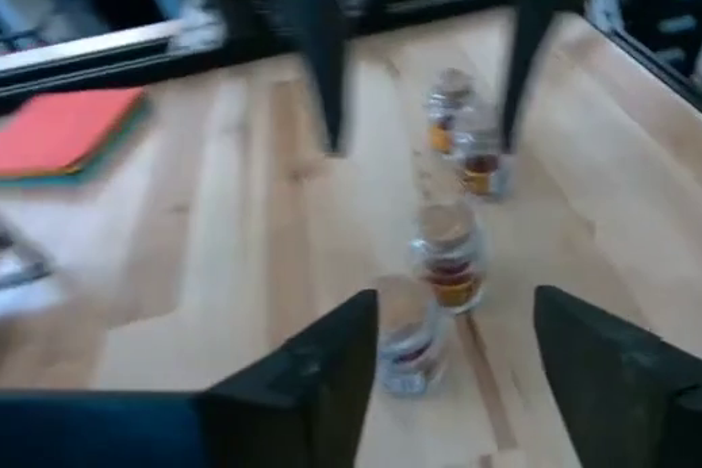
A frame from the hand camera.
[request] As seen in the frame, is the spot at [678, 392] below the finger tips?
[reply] yes
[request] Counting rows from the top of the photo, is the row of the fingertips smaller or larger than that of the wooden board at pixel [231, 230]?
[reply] larger
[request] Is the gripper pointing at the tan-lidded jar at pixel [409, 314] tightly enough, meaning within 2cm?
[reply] no
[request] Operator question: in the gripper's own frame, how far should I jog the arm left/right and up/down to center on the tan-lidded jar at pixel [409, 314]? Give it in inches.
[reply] left: 0.5in / down: 1.7in
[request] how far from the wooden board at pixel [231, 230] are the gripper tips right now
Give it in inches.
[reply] 9.9in
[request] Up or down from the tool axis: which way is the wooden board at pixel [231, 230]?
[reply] down
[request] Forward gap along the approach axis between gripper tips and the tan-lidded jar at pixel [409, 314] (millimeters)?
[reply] 67mm
